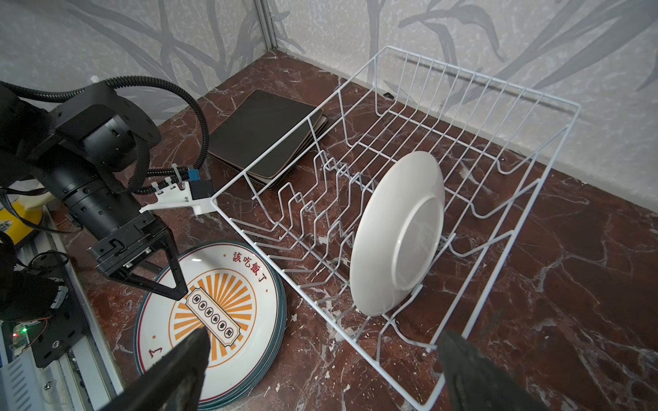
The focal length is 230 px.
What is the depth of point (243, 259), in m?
0.375
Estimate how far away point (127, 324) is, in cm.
37.0
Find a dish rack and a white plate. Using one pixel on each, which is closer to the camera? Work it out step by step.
Dish rack: at (492, 127), depth ≈ 48.5 cm
White plate: at (398, 233), depth ≈ 23.5 cm
Comparison: 23.5 < 48.5
Answer: white plate
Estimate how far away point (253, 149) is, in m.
0.473
